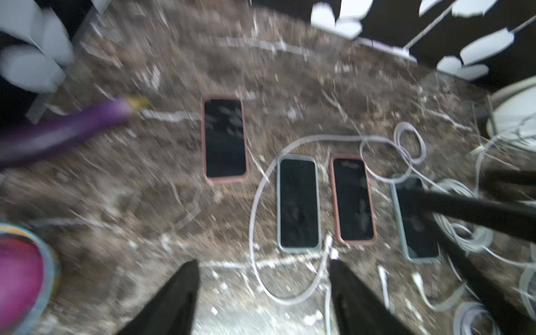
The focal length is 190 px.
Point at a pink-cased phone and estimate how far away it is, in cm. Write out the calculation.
Pixel: (237, 178)
Opposite edges: (222, 95), (226, 183)
Size in the image = sqrt((226 - 222)**2 + (183 - 95)**2) = 88 px
True size ~ 15.9 cm
Distance = focal length * true size / size in the image = 190 * 15.9 / 88 = 34.3 cm
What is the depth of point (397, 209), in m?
0.36
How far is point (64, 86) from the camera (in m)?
0.31
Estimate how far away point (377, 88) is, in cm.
45.1
